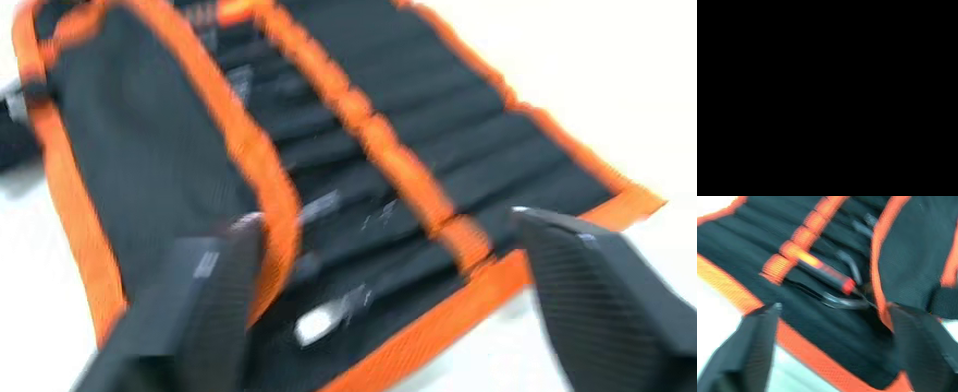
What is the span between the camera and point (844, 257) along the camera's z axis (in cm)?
12.7

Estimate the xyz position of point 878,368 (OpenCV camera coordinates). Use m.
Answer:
(0.025, 0.036, 0.099)

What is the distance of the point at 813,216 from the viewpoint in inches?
5.48

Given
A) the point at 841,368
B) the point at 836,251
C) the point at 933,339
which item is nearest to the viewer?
the point at 933,339

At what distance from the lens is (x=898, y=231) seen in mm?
138

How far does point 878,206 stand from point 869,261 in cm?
4.7

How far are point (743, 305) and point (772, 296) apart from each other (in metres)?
0.02

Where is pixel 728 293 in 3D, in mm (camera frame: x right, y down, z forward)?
(-50, 0, 99)

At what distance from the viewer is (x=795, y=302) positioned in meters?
0.11

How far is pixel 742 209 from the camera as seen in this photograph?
14.0 centimetres

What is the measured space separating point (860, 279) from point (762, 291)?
0.06m

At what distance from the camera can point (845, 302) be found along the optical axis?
114mm

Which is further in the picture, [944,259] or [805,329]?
[944,259]

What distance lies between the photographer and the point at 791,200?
0.15 meters

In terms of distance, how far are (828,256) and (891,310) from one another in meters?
0.06

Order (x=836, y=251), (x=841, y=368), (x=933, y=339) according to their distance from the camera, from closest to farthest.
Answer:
(x=933, y=339)
(x=841, y=368)
(x=836, y=251)

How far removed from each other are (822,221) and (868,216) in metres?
0.03

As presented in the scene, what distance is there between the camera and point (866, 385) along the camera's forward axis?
0.09 meters

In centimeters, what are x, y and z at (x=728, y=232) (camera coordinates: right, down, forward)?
(-6.3, -3.9, 12.4)

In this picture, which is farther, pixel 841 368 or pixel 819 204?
pixel 819 204

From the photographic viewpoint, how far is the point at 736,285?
0.10m
